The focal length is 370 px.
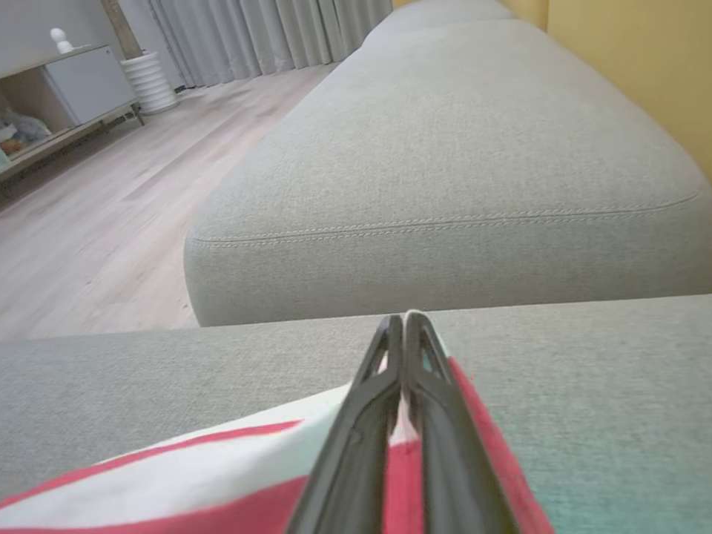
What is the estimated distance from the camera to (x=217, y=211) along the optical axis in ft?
1.369

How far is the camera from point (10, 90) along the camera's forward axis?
7.048 feet

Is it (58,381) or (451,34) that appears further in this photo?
(451,34)

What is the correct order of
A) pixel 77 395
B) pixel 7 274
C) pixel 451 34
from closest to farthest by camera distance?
pixel 77 395
pixel 451 34
pixel 7 274

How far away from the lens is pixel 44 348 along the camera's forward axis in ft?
0.820

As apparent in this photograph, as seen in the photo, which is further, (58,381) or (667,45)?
(667,45)

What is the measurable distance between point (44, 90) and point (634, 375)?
2.819 metres

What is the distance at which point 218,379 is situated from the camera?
18.5cm

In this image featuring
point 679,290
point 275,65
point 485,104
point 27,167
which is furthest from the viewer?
point 275,65

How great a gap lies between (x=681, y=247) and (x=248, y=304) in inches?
15.81

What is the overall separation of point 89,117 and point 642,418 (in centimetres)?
283.9

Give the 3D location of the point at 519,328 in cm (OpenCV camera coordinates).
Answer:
(8.2, 3.1, 17.4)

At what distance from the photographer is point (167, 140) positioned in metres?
2.211

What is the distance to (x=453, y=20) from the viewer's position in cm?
122.2

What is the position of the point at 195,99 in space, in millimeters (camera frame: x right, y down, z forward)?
(-1230, -1294, 3079)

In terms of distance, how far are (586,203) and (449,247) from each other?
0.120 m

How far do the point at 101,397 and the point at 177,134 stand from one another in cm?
238.2

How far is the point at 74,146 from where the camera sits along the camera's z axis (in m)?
2.624

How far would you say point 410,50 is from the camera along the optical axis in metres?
0.798

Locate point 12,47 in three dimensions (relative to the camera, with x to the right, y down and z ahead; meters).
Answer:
(-1.900, -1.220, 2.230)

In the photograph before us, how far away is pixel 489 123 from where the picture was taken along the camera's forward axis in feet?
1.332

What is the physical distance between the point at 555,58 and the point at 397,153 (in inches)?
16.62

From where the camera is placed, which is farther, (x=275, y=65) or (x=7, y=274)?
(x=275, y=65)
